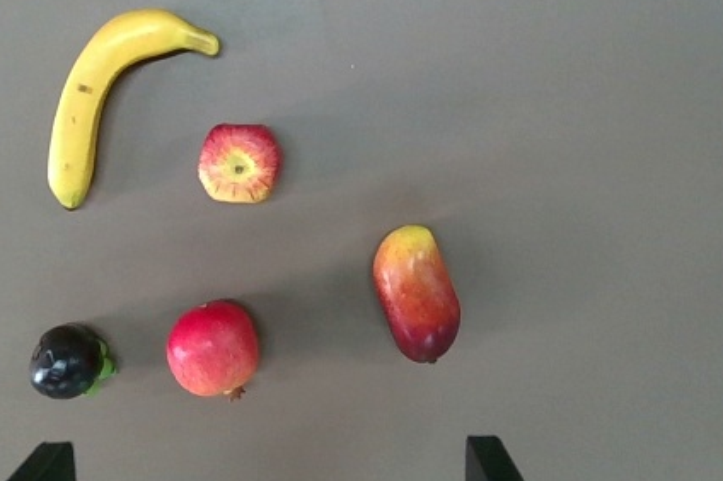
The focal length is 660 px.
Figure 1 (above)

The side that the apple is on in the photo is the left.
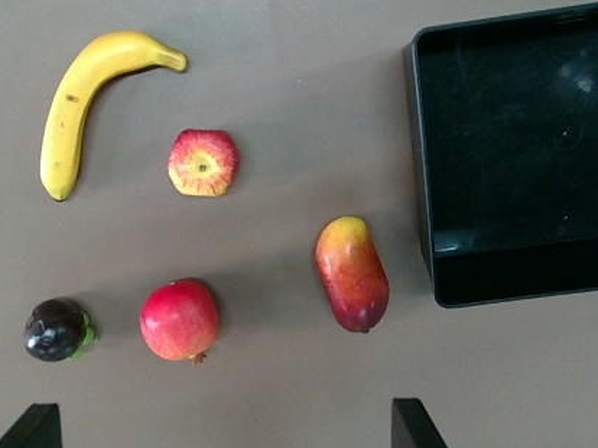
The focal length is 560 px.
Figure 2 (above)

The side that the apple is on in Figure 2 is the left.
